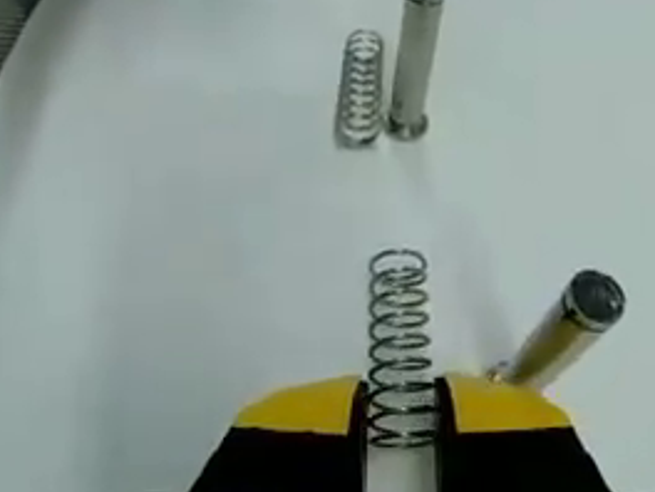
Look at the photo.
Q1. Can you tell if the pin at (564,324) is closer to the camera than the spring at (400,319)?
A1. yep

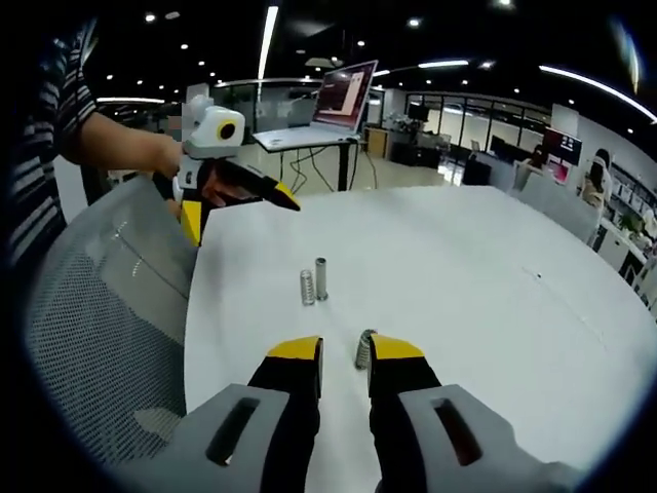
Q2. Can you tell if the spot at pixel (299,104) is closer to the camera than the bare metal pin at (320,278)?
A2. nope

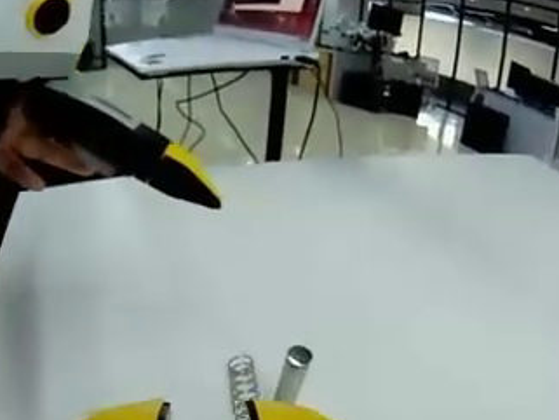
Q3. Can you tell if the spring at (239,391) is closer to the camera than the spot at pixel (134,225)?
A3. yep

